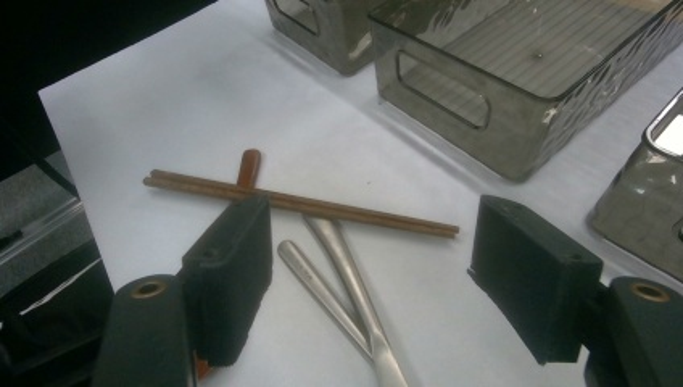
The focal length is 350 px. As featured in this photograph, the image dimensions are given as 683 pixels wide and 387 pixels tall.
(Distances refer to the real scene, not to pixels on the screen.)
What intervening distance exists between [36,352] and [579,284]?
0.377m

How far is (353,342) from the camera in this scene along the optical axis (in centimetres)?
20.3

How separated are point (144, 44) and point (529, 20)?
0.456 metres

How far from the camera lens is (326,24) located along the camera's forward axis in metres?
0.309

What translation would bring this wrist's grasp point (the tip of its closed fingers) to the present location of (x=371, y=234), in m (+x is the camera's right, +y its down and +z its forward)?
(0.012, 0.019, 0.129)

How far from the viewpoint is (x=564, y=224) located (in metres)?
0.222

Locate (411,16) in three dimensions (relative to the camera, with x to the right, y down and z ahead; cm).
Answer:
(5.9, -14.9, 29.0)

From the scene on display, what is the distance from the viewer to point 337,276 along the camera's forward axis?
0.228 meters

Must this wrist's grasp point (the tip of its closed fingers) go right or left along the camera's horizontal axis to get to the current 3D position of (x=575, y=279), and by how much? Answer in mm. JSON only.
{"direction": "right", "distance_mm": 37}

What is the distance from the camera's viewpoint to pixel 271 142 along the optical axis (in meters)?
0.310

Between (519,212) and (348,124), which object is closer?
(519,212)

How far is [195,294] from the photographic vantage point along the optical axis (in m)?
0.068

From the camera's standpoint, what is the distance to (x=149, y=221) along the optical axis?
28.4 centimetres

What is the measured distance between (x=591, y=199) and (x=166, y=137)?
0.357 meters

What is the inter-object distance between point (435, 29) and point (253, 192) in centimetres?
21.9

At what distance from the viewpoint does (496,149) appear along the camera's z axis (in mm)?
234

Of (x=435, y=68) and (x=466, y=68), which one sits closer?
(x=466, y=68)

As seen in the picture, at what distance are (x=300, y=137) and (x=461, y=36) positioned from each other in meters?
0.191

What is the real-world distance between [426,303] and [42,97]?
0.504m

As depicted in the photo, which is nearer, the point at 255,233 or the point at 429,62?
the point at 255,233

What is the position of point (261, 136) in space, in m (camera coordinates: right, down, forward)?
(-0.071, -0.053, 0.317)

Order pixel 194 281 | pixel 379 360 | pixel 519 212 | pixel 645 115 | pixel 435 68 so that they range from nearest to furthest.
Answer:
pixel 194 281
pixel 519 212
pixel 379 360
pixel 435 68
pixel 645 115

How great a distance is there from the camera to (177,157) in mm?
321

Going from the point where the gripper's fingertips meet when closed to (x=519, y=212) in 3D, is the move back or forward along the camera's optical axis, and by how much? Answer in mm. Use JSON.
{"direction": "back", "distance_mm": 24}

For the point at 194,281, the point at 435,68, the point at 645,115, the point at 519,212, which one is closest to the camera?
the point at 194,281

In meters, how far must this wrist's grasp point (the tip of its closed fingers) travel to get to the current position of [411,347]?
0.119

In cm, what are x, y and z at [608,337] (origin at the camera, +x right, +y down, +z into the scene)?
(4.8, 2.6, 6.3)
